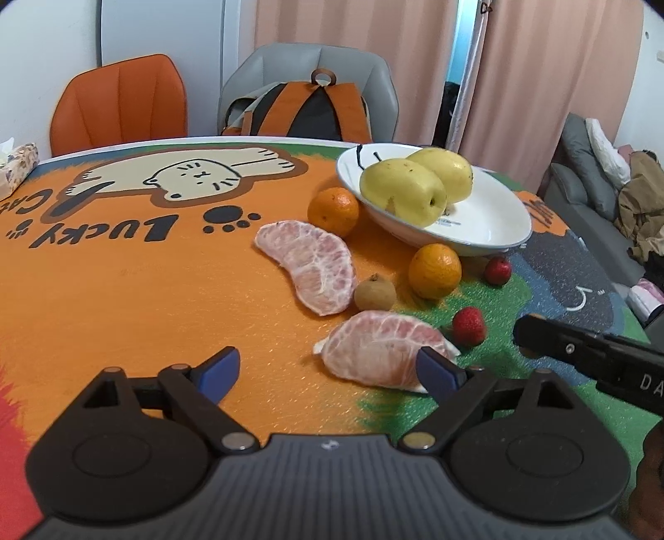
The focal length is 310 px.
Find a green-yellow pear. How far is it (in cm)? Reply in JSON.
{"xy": [399, 186], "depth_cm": 22.4}
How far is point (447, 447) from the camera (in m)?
0.060
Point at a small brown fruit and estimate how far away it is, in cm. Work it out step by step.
Location: (377, 293)
Opposite edges: (354, 292), (395, 292)
Span in the image = 395 - 354 = 41 px
True span: about 2.6 cm
Distance = focal length * true span / span in the image = 310 * 2.6 / 41 = 19.7 cm
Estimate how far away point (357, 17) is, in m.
1.022
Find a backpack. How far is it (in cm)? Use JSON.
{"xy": [333, 111], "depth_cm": 64.0}
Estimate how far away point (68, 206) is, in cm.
26.5
